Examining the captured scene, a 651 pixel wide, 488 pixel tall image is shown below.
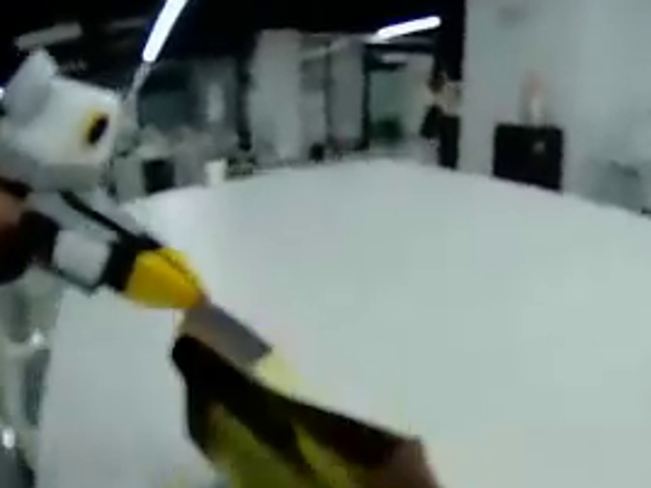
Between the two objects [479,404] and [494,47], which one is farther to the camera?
[494,47]

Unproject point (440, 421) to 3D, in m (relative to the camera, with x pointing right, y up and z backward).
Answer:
(0.087, -0.137, -0.367)

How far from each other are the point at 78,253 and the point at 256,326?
320mm

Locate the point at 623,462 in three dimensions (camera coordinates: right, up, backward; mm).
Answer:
(206, -151, -288)

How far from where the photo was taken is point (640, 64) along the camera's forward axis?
252.3 cm

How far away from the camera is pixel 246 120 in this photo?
6.089 m

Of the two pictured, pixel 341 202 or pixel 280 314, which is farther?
pixel 341 202

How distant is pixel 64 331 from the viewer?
63.1 cm

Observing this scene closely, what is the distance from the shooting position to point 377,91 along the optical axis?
20.586ft

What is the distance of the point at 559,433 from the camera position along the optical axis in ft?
1.088

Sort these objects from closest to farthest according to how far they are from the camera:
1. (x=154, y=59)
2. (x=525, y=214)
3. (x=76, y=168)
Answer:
(x=76, y=168) → (x=525, y=214) → (x=154, y=59)

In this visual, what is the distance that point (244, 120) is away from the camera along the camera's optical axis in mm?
6073

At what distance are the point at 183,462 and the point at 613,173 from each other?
2894mm

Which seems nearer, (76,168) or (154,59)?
(76,168)

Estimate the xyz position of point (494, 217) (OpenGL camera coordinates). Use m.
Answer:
(0.345, 0.061, -1.016)

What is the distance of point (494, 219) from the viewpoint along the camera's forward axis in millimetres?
999

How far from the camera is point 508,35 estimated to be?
2.772 metres

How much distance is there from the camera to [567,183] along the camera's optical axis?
2513mm

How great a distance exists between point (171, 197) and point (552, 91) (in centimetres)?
207.8

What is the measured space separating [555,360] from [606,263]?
36.3cm

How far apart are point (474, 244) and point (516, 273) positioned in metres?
0.159

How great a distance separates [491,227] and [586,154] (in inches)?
77.49

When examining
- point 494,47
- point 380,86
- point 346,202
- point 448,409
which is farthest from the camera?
point 380,86
